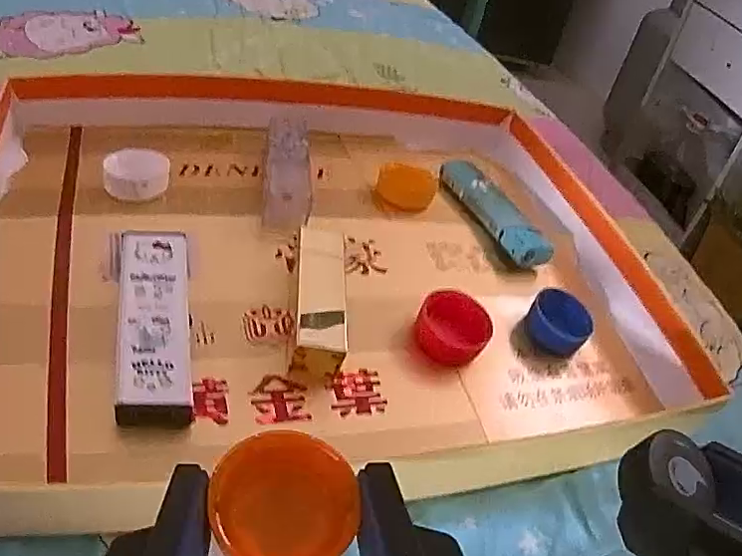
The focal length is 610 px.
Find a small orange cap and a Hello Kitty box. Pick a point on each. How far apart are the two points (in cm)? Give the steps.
Small orange cap: pixel (405, 186), depth ≈ 29.3 cm
Hello Kitty box: pixel (151, 331), depth ≈ 20.1 cm
Difference across the image ≈ 12.5 cm
Depth difference = 29.3 - 20.1 = 9.2 cm
Straight-line distance = √(difference across the image² + depth difference²) = √(12.5² + 9.2²) = 15.5 cm
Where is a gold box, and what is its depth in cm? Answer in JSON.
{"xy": [321, 298], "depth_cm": 21.7}
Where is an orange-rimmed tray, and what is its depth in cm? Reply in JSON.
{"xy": [254, 89], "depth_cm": 31.1}
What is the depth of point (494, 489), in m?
0.197
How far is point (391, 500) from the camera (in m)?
0.106
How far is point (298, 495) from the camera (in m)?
0.122
